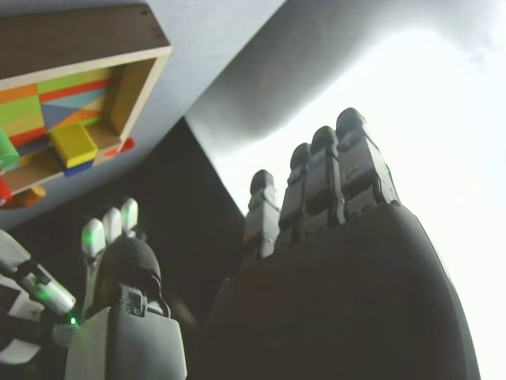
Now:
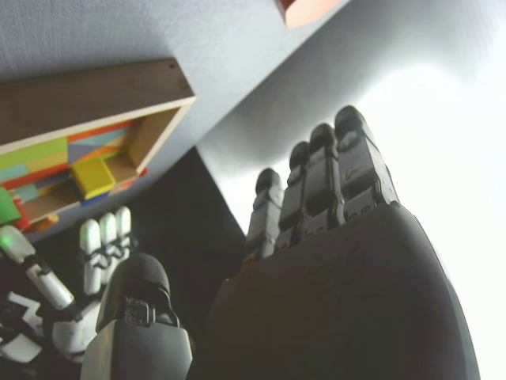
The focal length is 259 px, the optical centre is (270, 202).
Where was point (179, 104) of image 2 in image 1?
[155, 54]
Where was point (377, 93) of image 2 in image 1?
[372, 57]
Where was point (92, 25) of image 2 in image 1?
out of view
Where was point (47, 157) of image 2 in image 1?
[20, 119]
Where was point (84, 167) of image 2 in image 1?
[63, 133]
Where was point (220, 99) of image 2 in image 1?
[205, 60]
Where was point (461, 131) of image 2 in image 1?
[456, 97]
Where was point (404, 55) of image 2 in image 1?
[400, 14]
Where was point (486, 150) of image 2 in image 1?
[482, 116]
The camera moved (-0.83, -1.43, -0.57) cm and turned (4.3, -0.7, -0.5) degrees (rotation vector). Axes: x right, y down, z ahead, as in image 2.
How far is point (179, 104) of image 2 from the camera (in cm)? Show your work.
Same point in image 1: (155, 54)
Lens distortion: small
With the camera's turn undone = (155, 54) rotated by (-4.3, 0.7, 0.5) degrees = (164, 79)
Disparity in y = 79 - 104 = -25 px
Pixels from centre = 79 - 202 = -123 px
Depth = (focal length · move down - pixels from centre · move ahead) / disparity = (259 · (-1.43) - (-123) · (-0.57)) / (-25) = (-370.37 - 70.11) / (-25) = -440.48 / (-25) = 17.6 cm
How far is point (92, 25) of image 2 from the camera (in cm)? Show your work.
Same point in image 1: out of view, so can't triangulate
Depth ≈ 11.4 cm
